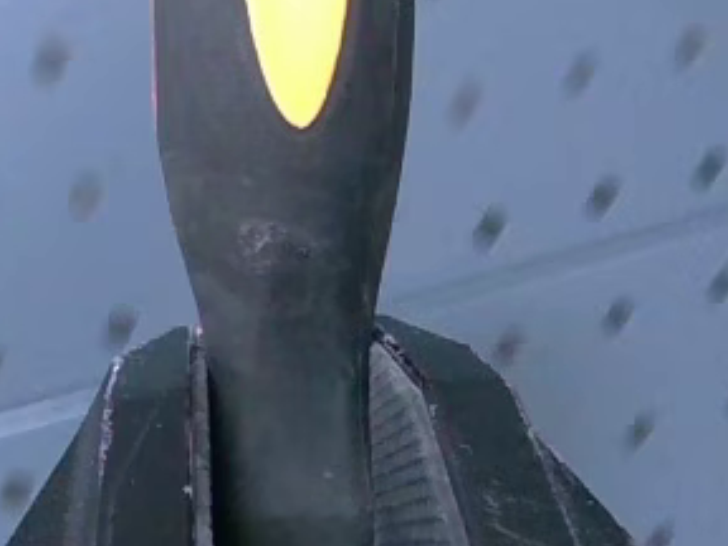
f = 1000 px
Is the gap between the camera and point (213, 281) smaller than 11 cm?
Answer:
Yep
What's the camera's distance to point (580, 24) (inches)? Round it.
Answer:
Approximately 8 in
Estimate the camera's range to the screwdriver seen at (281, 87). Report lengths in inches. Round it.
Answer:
Approximately 3 in
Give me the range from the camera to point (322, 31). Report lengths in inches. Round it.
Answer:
Approximately 3 in
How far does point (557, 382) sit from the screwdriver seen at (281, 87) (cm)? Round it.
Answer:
Approximately 14 cm
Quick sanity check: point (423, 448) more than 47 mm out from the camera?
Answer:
Yep
